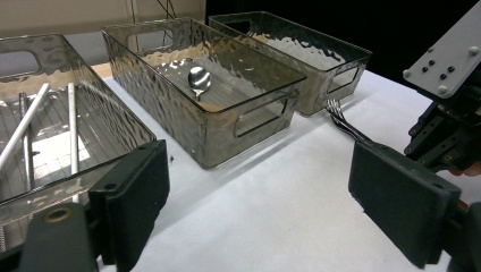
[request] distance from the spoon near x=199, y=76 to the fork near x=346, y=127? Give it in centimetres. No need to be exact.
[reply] ~23 centimetres
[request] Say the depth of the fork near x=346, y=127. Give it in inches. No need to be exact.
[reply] ~14 inches
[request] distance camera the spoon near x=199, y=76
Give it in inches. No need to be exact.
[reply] ~15 inches
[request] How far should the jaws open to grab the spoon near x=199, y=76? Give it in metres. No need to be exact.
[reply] ~0.03 metres
